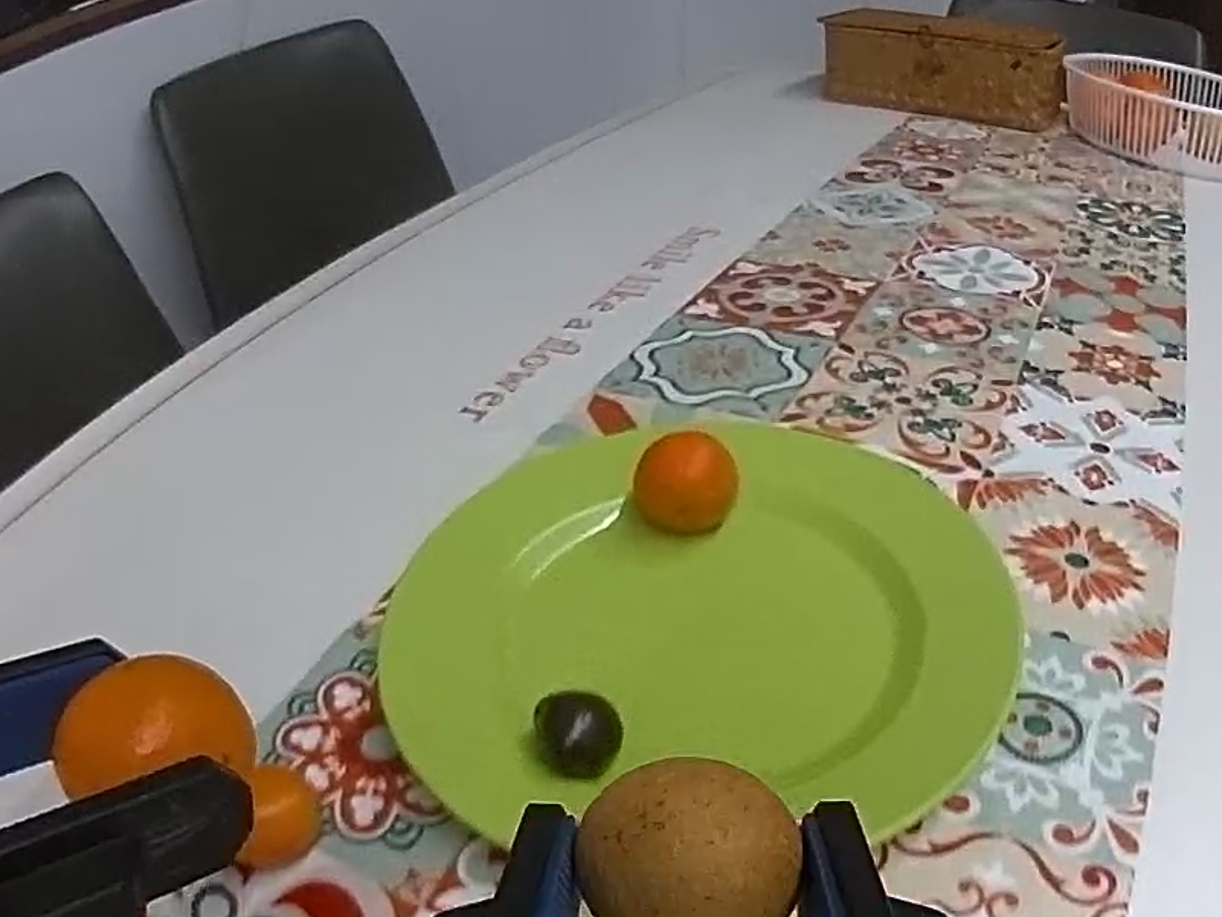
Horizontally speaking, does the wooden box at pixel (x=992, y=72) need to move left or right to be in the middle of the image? Left
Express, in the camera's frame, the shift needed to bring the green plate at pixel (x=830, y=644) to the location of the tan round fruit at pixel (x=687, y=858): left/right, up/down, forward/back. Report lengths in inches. Left by 2.0 inches, down by 0.4 inches, back by 8.7 inches
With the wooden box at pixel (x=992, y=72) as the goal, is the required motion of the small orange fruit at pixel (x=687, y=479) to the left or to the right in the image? Right
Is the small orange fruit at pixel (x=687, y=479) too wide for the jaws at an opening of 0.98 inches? Yes
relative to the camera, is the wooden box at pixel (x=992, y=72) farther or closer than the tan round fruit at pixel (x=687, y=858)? Farther
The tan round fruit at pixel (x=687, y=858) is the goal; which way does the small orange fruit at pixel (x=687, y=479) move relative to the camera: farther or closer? Closer
